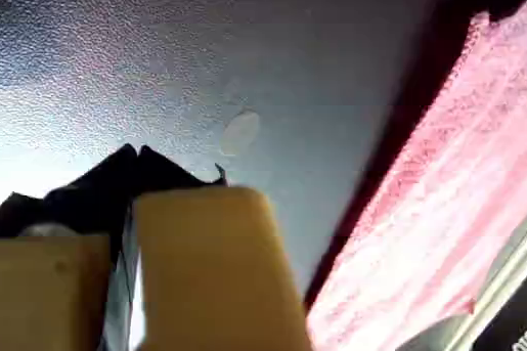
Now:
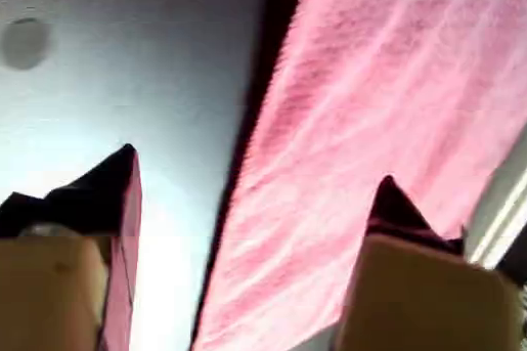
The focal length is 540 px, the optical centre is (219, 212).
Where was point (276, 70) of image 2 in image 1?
[401, 149]
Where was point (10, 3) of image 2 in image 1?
[244, 97]
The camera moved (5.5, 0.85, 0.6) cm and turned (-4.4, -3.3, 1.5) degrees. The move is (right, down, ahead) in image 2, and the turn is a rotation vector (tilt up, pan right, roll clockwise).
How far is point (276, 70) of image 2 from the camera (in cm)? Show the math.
Match in image 1: (401, 149)
Lens distortion: small
Without the rotation = (401, 149) rotated by (4.4, 3.3, -1.5) degrees = (437, 99)
Disparity in x = 437 - 276 = 161 px
Pixels from centre = 437 - 219 = 218 px
Depth = (focal length * move right - pixels from centre * move ahead) / disparity = (540 * 5.5 - 218 * 0.6) / 161 = (2970 - 130.8) / 161 = 2839.2 / 161 = 17.6 cm
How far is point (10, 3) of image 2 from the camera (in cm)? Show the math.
Match in image 1: (244, 97)
Lens distortion: small
Without the rotation = (244, 97) rotated by (4.4, 3.3, -1.5) degrees = (272, 51)
Disparity in x = 272 - 10 = 262 px
Pixels from centre = 272 - 219 = 53 px
Depth = (focal length * move right - pixels from centre * move ahead) / disparity = (540 * 5.5 - 53 * 0.6) / 262 = (2970 - 31.8) / 262 = 2938.2 / 262 = 11.2 cm
